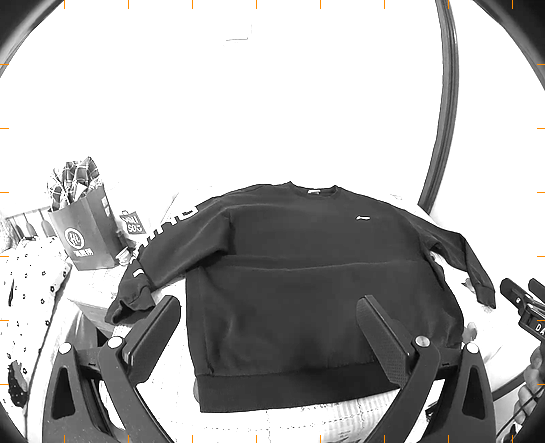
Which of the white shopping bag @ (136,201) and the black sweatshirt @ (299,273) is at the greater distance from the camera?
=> The white shopping bag.
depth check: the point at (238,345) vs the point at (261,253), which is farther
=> The point at (261,253).
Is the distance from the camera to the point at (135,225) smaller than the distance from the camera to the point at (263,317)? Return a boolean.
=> False
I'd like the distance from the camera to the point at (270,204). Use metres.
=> About 0.574 m.
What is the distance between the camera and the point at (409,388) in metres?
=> About 0.042 m.
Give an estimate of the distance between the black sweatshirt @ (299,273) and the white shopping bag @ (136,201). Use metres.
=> About 0.540 m.
